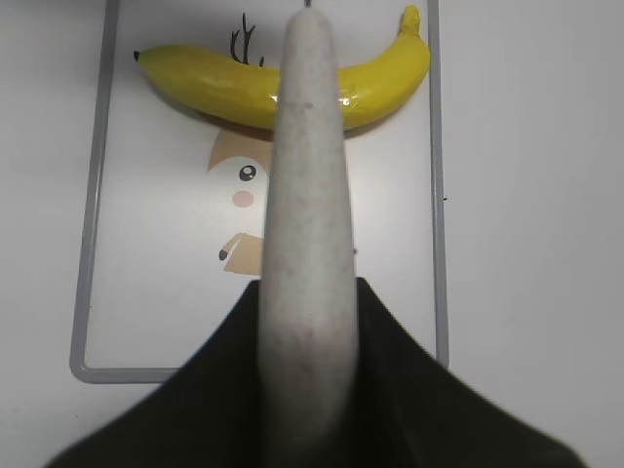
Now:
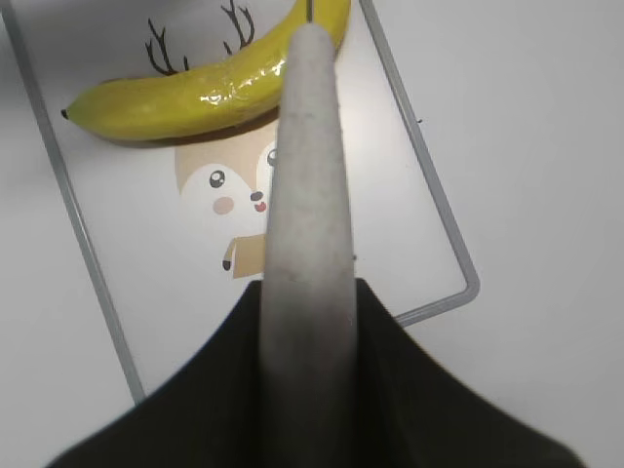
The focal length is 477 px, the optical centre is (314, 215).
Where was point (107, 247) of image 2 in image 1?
[115, 192]
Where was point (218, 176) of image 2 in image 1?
[250, 171]
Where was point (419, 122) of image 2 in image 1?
[444, 199]
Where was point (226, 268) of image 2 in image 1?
[221, 258]
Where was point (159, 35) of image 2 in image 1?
[247, 30]
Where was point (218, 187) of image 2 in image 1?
[245, 181]
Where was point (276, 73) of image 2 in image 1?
[345, 103]
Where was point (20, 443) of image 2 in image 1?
out of view
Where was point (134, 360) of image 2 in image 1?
[90, 312]
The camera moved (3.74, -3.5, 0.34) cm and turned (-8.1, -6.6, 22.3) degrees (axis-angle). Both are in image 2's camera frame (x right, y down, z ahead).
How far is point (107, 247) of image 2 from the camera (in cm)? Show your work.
Same point in image 1: (115, 192)
Lens distortion: small
Without the rotation = (115, 192) rotated by (8.1, 6.6, -22.3) degrees = (168, 192)
Parallax in x = 168 - 107 = 61 px
Pixels from centre = 168 - 314 = -146 px
Depth = (focal length * move right - pixels from centre * move ahead) / parallax = (477 * 3.74 - (-146) * 0.34) / 61 = (1783.98 - (-49.64)) / 61 = 1833.62 / 61 = 30.1 cm
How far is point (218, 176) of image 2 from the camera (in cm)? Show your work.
Same point in image 1: (250, 171)
Lens distortion: small
Without the rotation = (250, 171) rotated by (8.1, 6.6, -22.3) degrees = (278, 122)
Parallax in x = 278 - 218 = 60 px
Pixels from centre = 278 - 314 = -36 px
Depth = (focal length * move right - pixels from centre * move ahead) / parallax = (477 * 3.74 - (-36) * 0.34) / 60 = (1783.98 - (-12.24)) / 60 = 1796.22 / 60 = 29.9 cm
